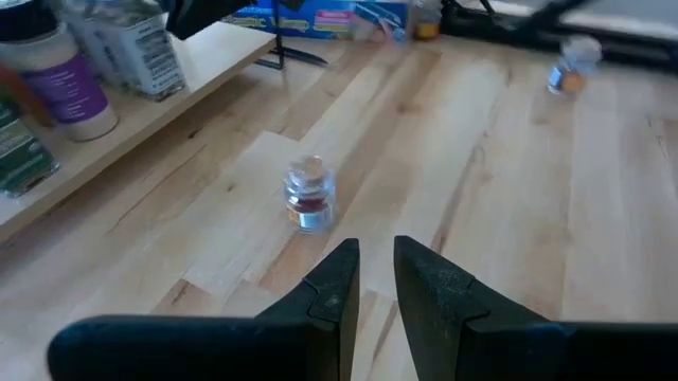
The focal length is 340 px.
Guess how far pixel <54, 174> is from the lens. 27.6 cm.
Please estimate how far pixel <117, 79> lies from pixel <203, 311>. 26.3 cm.
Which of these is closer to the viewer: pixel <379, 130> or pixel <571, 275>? Pixel <571, 275>.
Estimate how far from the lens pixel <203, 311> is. 24.5 cm.
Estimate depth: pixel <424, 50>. 51.1 cm.
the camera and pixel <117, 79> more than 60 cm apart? No.
